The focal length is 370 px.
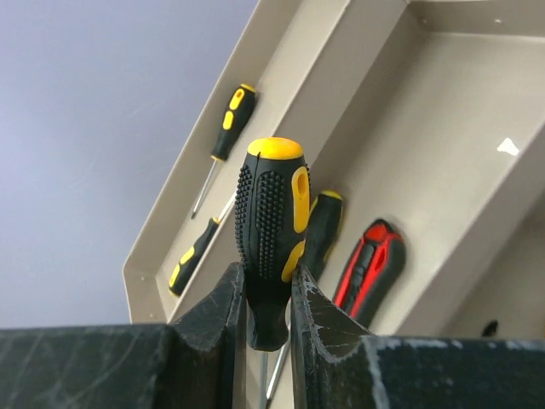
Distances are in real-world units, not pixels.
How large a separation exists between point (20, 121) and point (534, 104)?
56.4cm

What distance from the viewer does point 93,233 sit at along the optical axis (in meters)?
0.58

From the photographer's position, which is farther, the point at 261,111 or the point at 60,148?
the point at 60,148

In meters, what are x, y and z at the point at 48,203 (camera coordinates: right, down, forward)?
(-0.329, -0.002, 0.542)

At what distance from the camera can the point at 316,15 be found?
0.35 metres

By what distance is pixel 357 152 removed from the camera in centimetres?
33.0

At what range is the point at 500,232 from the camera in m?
0.21

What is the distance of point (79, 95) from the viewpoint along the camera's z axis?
504 mm

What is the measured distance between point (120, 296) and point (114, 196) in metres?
0.19

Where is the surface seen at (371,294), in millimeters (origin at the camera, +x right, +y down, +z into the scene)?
(71, 64, 262)

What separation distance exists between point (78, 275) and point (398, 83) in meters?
0.56

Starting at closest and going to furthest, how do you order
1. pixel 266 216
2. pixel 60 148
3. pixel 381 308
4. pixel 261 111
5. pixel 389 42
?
1. pixel 266 216
2. pixel 381 308
3. pixel 389 42
4. pixel 261 111
5. pixel 60 148

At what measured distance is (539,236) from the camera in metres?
0.31

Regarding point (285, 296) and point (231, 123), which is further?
point (231, 123)

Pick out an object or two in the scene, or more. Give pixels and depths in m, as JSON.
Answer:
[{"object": "held screwdriver", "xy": [273, 213], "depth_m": 0.113}]

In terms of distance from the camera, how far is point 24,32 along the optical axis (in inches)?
17.85

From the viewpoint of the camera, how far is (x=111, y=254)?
0.61 metres

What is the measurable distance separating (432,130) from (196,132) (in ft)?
0.78
